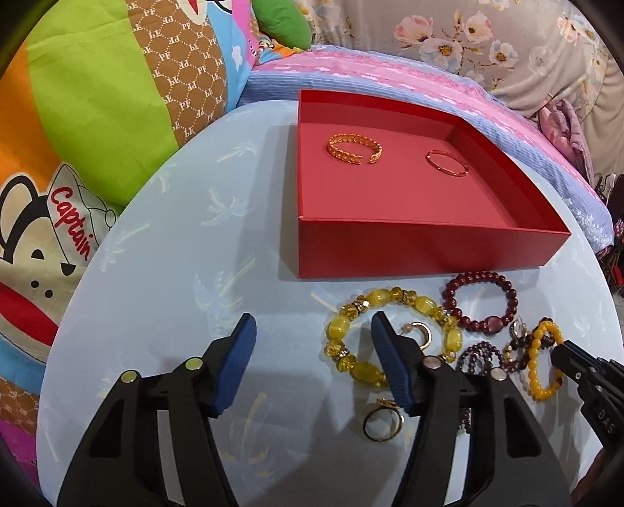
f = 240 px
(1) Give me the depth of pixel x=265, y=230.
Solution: 164 millimetres.
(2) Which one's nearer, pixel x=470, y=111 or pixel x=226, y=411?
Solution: Pixel x=226, y=411.
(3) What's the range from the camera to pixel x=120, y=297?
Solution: 120 millimetres.
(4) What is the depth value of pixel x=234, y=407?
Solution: 94 millimetres.
